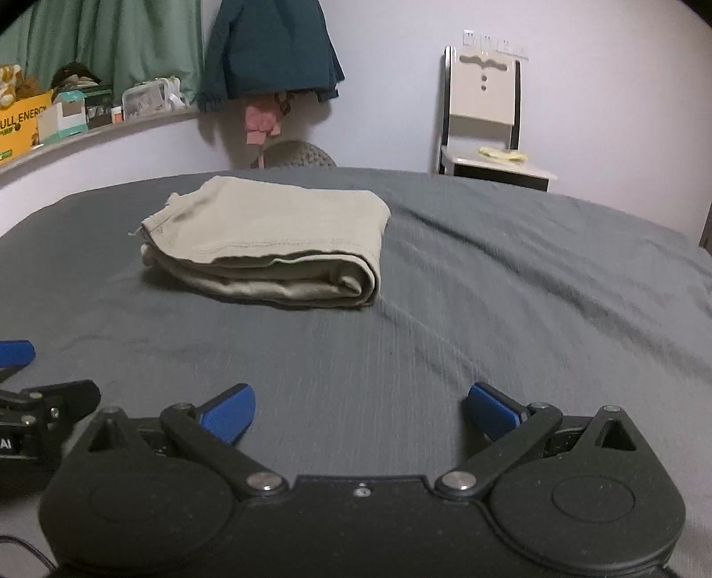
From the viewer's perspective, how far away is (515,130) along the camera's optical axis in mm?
1276

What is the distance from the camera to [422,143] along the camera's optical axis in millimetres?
1455

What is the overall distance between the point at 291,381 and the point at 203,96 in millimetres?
1406

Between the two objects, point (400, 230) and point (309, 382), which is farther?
point (400, 230)

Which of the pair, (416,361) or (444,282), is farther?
(444,282)

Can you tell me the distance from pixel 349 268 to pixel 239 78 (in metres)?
1.307

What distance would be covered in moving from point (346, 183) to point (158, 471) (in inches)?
16.59

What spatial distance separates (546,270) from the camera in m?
0.238

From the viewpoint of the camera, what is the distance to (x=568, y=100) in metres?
1.182

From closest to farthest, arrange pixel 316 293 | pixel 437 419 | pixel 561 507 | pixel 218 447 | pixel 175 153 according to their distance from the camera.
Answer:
pixel 561 507 < pixel 218 447 < pixel 437 419 < pixel 316 293 < pixel 175 153

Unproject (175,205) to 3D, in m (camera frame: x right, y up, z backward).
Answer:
(-0.139, 0.080, -0.212)

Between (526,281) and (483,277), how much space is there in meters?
0.035

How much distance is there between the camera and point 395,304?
0.207 meters

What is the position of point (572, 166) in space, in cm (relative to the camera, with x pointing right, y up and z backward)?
(108.4, 75.7, -136.5)

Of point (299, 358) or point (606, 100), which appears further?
point (606, 100)

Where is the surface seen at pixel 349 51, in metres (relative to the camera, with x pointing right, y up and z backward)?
(-0.063, 1.217, -1.213)

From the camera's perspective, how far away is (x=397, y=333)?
18.6 cm

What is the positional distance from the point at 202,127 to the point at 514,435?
1.591 meters

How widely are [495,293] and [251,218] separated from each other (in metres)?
0.184

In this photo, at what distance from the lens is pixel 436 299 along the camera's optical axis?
0.694 ft

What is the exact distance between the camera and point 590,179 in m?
1.380

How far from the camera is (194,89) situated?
101.5 centimetres

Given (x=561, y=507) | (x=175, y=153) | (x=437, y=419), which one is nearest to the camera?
(x=561, y=507)
